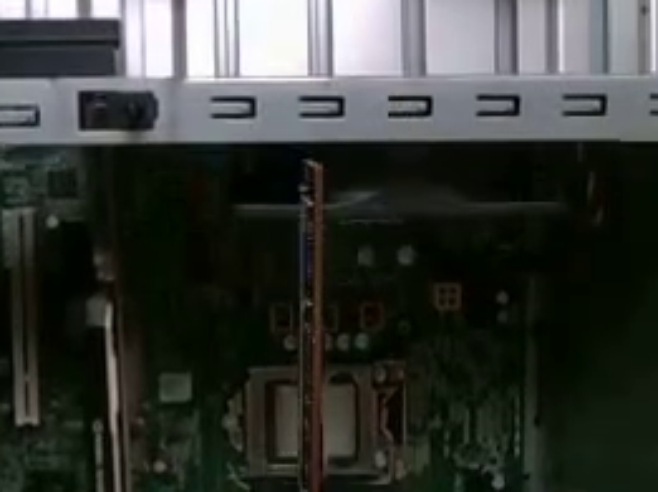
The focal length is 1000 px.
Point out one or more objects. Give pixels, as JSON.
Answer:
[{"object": "ram", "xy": [308, 329]}]

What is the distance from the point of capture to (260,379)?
1.344 ft

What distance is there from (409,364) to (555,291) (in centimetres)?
6.6

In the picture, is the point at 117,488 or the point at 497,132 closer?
the point at 497,132

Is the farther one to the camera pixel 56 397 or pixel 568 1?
pixel 568 1

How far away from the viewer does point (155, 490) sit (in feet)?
1.35

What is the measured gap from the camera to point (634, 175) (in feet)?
1.09

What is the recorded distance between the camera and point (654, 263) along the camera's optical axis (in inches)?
12.59

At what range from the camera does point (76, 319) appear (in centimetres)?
39.7

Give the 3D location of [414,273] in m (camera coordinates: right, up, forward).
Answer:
(0.034, -0.011, 0.417)

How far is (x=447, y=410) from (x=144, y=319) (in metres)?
0.13

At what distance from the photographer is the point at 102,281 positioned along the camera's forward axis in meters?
0.34

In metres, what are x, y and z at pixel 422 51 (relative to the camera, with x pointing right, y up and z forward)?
(0.038, 0.082, 0.422)

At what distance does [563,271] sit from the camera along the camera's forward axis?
404 millimetres

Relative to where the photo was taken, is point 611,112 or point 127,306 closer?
point 611,112

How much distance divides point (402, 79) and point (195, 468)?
8.79 inches

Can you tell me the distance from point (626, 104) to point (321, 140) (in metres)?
0.08

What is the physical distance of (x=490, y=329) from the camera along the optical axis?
0.42 meters
